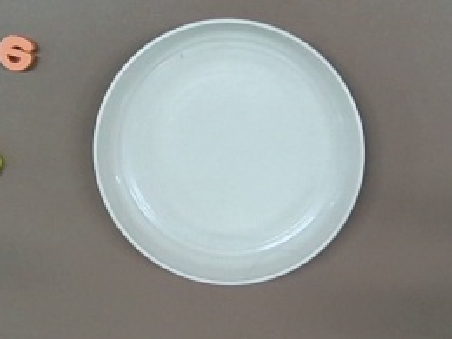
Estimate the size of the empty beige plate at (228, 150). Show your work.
True size ~ 20.0 cm
Opposite edges: (93, 152), (365, 152)
Size in pixels = 365 - 93 = 272 px
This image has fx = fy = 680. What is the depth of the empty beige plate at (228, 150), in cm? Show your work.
Depth = focal length * true size / size in pixels = 680 * 20.0 / 272 = 50.0 cm
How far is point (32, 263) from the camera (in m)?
0.54
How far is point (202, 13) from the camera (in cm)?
49.4
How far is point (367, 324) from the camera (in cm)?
55.1
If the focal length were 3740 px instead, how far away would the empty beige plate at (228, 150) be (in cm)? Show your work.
Depth = focal length * true size / size in pixels = 3740 * 20.0 / 272 = 275.0 cm
